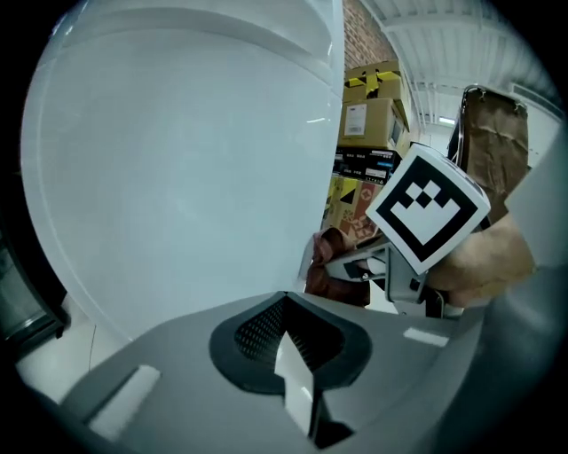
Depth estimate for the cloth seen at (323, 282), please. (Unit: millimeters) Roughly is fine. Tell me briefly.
Roughly 187mm.
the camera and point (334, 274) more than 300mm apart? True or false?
False.
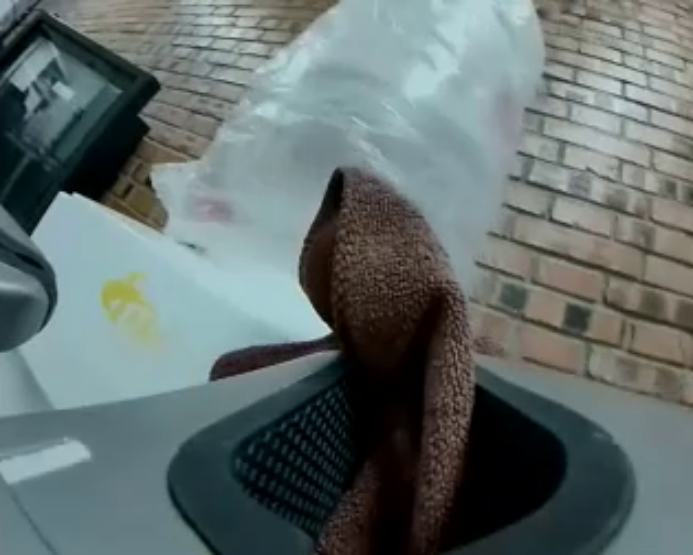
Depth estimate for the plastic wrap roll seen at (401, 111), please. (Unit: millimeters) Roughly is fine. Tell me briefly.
Roughly 201mm.
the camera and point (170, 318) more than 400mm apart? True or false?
False.
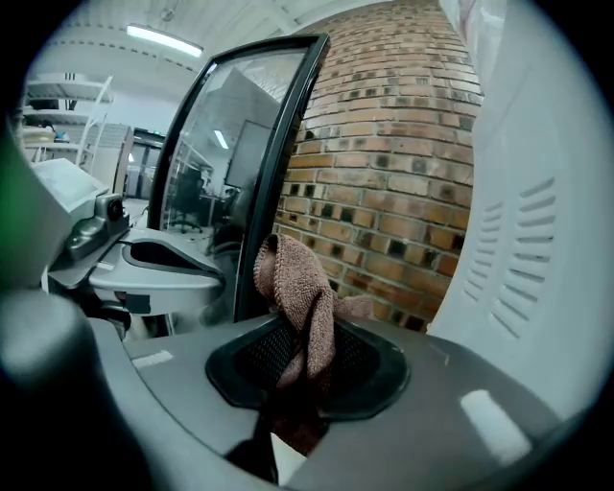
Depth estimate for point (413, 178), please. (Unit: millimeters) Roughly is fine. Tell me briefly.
Roughly 326mm.
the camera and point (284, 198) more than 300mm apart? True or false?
True.
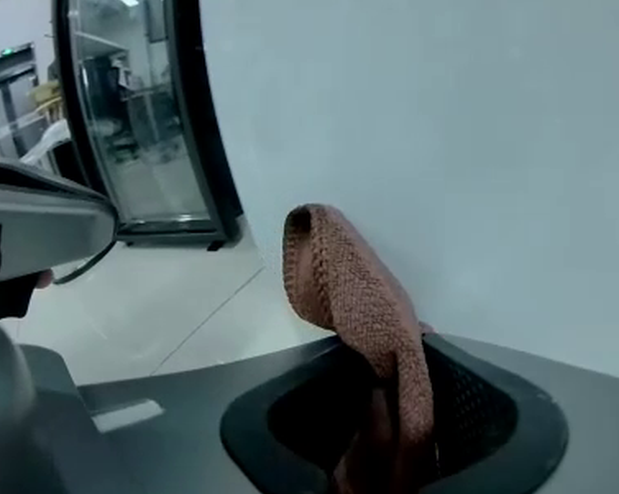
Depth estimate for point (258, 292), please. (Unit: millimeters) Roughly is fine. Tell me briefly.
Roughly 410mm.
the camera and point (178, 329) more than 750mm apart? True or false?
False.
